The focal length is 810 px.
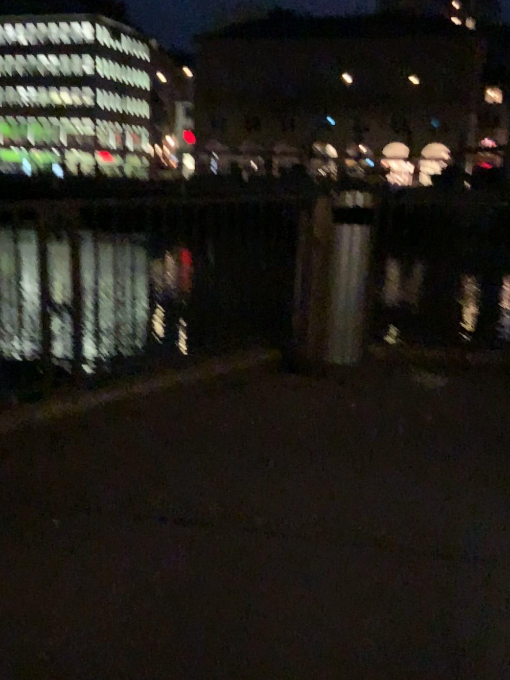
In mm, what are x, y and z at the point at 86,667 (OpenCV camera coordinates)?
(-461, 893, 2203)

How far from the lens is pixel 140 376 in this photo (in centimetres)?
468

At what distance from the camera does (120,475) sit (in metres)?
3.55

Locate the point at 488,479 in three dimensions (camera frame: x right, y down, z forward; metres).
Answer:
(1.04, 0.62, 3.62)

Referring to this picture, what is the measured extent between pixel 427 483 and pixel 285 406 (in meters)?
1.20

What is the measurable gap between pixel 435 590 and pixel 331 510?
0.67m

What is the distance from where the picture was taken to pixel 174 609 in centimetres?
247

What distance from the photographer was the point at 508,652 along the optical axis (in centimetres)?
227

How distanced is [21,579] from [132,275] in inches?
84.6

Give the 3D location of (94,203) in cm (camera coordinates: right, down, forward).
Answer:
(-82, -70, 414)

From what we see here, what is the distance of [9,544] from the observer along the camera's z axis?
2856 millimetres

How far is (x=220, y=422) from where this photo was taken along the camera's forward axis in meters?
4.27

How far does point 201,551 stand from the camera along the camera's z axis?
2824mm

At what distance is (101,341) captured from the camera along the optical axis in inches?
171

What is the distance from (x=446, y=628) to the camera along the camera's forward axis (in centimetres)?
239
